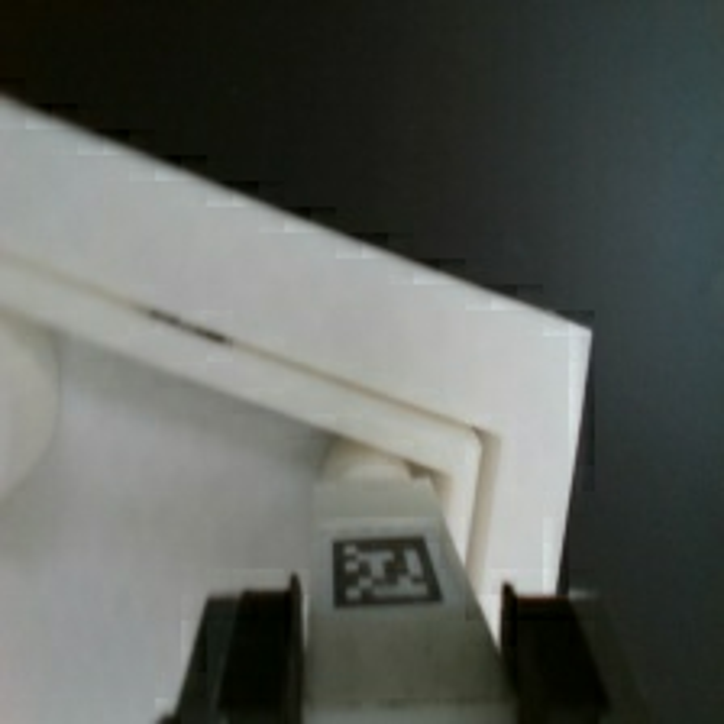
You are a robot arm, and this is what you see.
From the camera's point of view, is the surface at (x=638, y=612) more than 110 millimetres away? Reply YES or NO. YES
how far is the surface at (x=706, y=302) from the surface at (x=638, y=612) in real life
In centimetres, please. Around 6.1 centimetres.
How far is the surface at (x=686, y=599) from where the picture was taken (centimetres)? I'd estimate 17.2 centimetres.
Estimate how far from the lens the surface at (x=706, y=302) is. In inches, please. About 6.4 inches from the camera.
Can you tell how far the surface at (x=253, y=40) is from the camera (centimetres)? It's about 15.3 centimetres away.
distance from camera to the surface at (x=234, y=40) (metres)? Its depth is about 0.153 metres.
